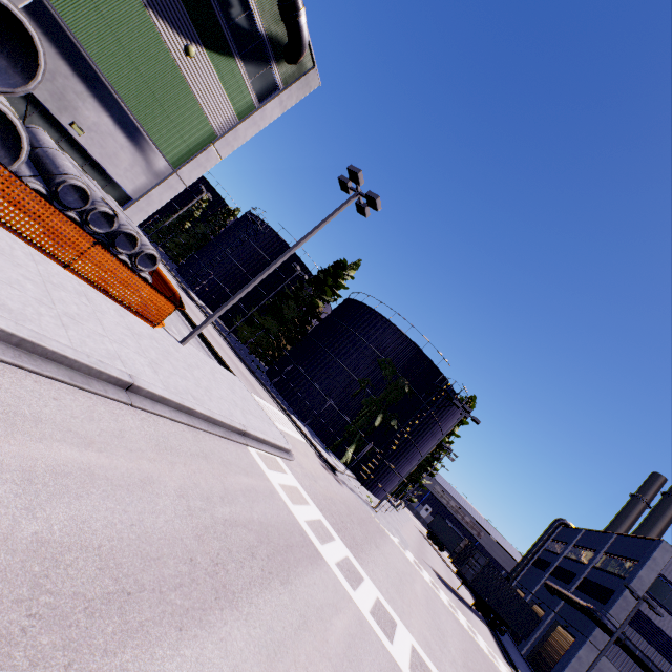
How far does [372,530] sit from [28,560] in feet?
58.7

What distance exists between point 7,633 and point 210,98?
20.4m

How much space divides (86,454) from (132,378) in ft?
8.54

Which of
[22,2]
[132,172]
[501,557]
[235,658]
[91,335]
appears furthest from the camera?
[501,557]

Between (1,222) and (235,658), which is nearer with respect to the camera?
(235,658)

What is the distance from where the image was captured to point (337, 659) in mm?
5926

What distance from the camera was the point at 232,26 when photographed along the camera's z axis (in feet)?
51.6

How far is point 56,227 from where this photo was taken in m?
8.10

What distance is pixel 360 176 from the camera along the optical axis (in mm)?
13656

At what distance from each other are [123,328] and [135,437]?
4217mm

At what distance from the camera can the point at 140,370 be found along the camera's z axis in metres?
7.79

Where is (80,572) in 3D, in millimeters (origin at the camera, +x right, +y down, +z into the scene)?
(-2547, 2359, 3348)

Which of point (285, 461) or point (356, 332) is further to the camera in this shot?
point (356, 332)

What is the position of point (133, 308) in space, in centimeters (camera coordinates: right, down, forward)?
(-643, -89, 1069)

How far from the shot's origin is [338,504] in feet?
52.8

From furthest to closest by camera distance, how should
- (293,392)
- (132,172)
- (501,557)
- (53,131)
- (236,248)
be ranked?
(501,557), (236,248), (293,392), (132,172), (53,131)

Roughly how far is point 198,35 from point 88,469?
18.7 meters

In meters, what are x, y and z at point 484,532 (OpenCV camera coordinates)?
(30.40, 40.28, 68.75)

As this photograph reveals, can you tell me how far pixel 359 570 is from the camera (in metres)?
10.9

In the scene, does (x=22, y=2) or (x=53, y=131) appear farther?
(x=53, y=131)

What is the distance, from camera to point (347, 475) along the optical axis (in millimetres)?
26156

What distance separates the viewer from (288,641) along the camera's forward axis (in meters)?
5.20

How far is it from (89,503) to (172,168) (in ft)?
58.6
